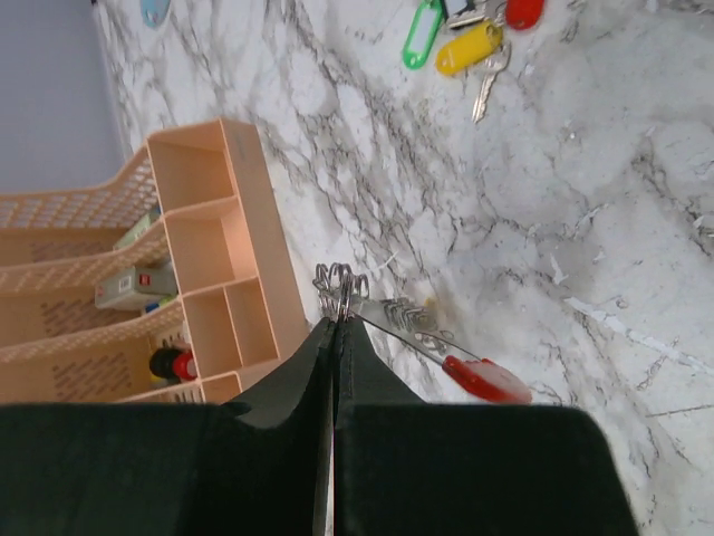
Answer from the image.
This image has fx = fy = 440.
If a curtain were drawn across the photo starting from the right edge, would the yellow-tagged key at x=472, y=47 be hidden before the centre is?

yes

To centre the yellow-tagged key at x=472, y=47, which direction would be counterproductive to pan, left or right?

left

